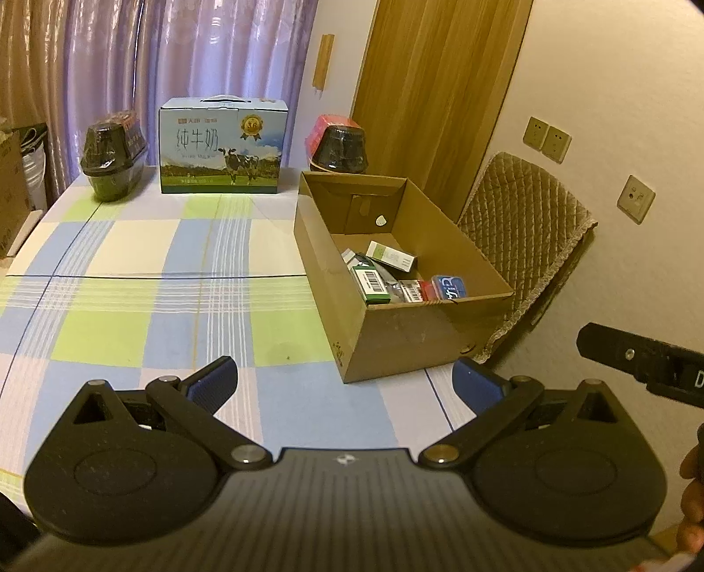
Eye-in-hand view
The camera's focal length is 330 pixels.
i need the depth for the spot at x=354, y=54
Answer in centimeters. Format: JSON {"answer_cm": 76.8}
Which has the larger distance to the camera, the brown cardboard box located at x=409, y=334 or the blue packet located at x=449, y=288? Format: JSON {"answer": "blue packet"}
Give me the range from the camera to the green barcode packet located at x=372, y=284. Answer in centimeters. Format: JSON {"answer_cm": 36.0}
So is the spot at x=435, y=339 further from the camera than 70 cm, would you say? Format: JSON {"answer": false}
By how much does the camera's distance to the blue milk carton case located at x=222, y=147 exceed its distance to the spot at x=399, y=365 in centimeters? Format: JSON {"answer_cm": 21.4}
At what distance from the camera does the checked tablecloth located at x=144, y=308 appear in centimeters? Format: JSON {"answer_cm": 40.8}
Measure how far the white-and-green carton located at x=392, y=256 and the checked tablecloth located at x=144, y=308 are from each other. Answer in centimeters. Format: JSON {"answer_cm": 37.8}
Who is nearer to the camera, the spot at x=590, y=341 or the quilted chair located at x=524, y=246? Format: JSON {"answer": "spot at x=590, y=341"}
